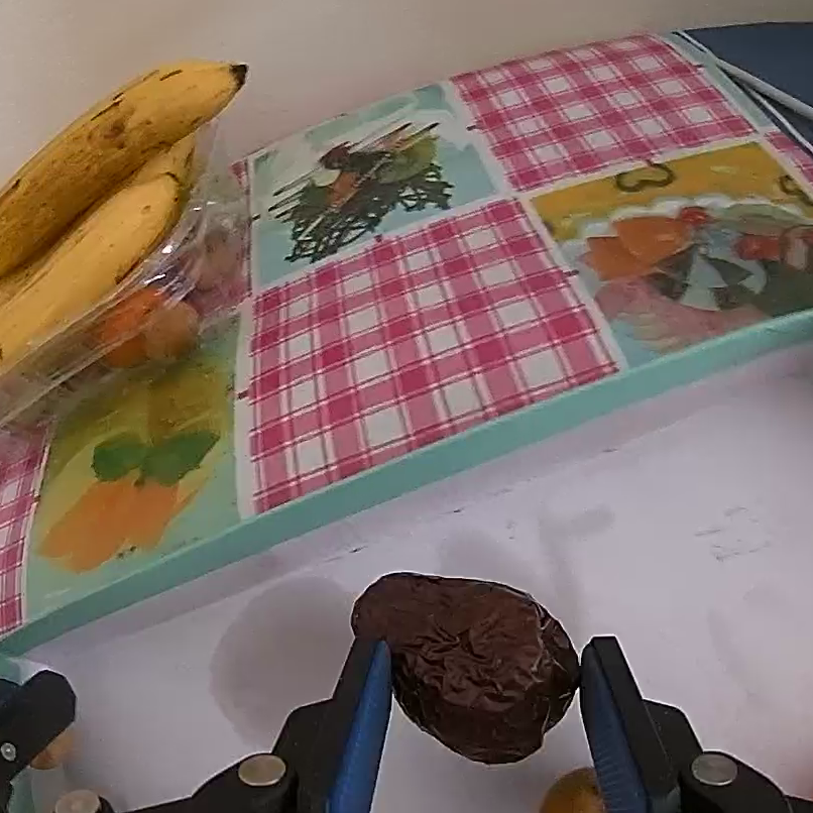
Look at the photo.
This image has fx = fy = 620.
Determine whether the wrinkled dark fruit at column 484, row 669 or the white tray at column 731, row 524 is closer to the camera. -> The wrinkled dark fruit
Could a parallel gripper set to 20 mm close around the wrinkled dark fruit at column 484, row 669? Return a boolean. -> False
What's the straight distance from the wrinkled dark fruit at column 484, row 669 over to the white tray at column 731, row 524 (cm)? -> 8.3 cm
